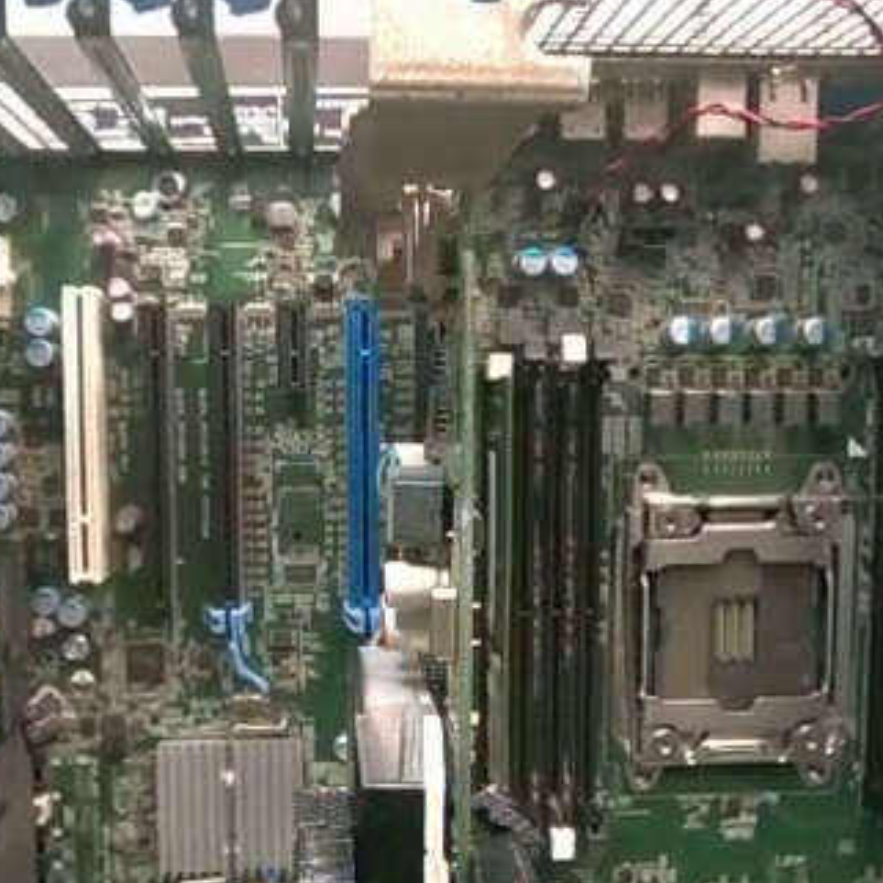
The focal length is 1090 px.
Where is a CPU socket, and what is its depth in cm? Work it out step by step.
Position in the image: (733, 642)
Opposite edges: (735, 496), (735, 763)
Size in pixels = 763 − 496 = 267 px
Physical size ≈ 8.3 cm
Distance from the camera = focal length × physical size / size in pixels = 1090 × 8.3 / 267 = 33.9 cm
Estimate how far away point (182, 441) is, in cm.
32.5
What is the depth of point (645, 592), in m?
0.331
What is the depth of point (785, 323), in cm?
32.9
